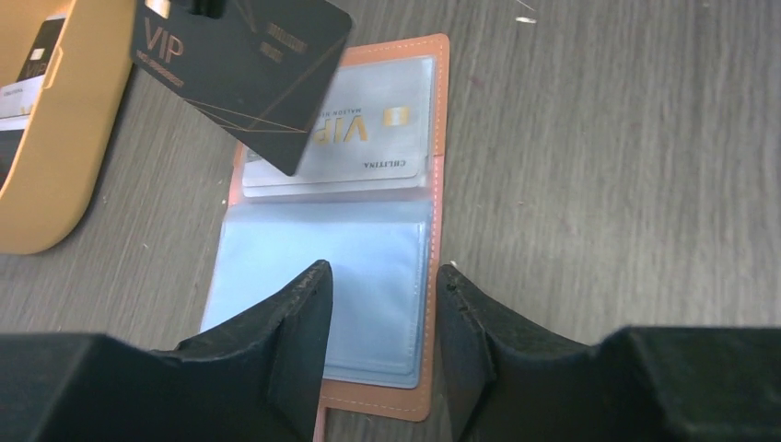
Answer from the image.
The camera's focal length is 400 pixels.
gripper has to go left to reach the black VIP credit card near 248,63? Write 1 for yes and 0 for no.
1
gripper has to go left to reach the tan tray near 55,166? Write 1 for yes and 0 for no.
1
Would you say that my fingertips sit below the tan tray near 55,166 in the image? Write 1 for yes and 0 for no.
1.
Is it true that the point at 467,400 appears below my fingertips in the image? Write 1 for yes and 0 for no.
1.
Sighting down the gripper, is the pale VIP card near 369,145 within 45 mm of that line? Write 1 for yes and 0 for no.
1
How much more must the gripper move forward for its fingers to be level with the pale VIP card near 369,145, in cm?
5.1 cm.
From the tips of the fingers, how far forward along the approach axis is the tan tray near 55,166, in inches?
2.8 in.
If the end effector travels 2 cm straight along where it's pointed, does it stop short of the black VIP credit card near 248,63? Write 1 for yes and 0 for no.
1
